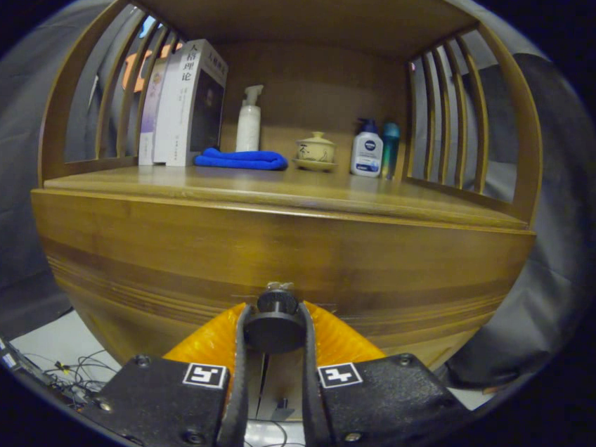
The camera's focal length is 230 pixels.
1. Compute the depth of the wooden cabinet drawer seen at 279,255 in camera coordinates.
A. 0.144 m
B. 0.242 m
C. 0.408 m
A.
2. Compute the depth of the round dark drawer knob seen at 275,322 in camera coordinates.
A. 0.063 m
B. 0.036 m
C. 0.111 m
C.
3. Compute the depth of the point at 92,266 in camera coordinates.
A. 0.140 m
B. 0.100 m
A.
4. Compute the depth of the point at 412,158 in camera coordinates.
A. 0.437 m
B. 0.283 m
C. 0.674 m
A.
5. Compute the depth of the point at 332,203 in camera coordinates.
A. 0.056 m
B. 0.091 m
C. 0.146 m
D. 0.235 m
C.
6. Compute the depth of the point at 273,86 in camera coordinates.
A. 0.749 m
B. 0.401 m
B.
